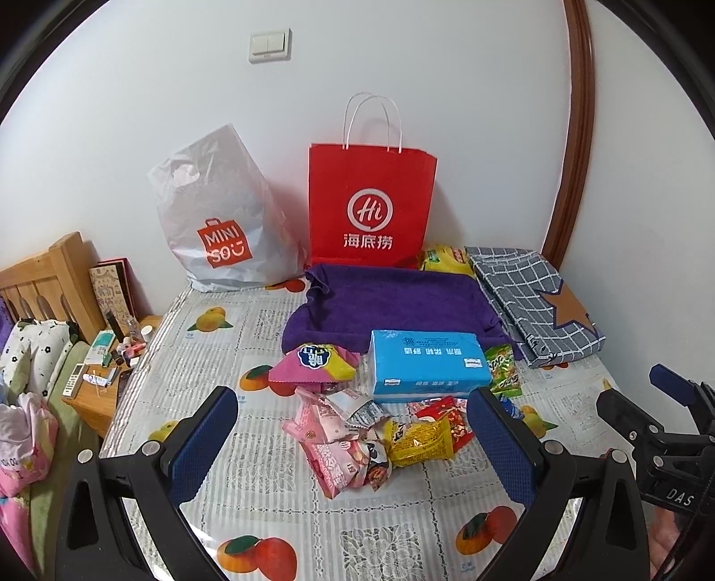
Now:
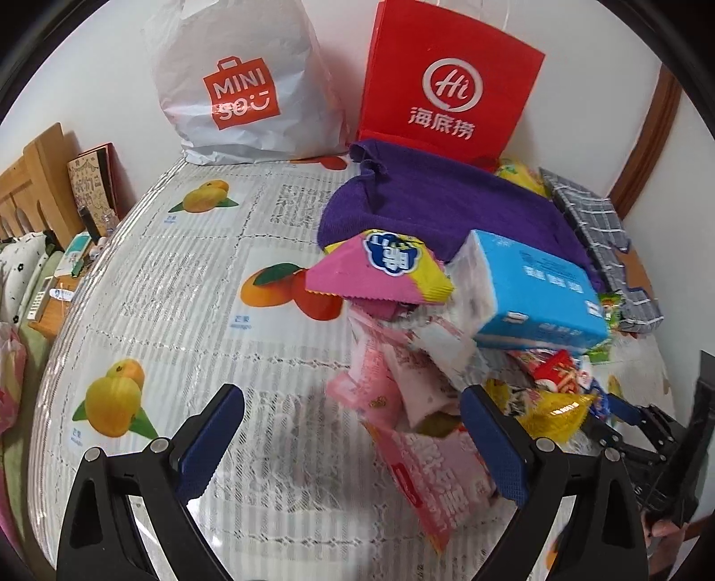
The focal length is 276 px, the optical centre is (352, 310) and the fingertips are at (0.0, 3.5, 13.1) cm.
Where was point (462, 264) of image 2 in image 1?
[370, 352]
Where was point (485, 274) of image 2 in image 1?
[373, 359]
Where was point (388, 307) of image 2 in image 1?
[317, 386]
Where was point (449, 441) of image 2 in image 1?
[334, 445]
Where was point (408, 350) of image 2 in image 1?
[326, 407]
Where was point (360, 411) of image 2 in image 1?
[301, 439]
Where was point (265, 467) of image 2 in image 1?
[254, 469]
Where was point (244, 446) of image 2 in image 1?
[243, 460]
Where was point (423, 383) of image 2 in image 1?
[333, 423]
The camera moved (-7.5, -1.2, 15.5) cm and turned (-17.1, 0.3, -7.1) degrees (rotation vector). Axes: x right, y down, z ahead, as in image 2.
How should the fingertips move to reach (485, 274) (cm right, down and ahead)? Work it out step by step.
Same point in image 1: (373, 359)
Lens distortion: too large to triangulate
Depth by eye: about 18.6 cm
Right of the camera: about 9.8 cm
Down from the camera: about -2.7 cm
From the fingertips = (right, down, depth) - fingertips = (9.8, -2.7, 18.6) - (0.0, 3.5, 13.1) = (9.8, -6.2, 5.5) cm
Between the fingers? no
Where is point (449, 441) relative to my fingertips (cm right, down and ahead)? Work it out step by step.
Same point in image 1: (334, 445)
Lens distortion: too large to triangulate
Depth by eye: about 11.4 cm
Right of the camera: about 4.6 cm
Down from the camera: about 6.2 cm
From the fingertips = (right, down, depth) - fingertips = (4.6, 6.2, 11.4) - (0.0, 3.5, 13.1) = (4.6, 2.7, -1.7) cm
Between the fingers? no
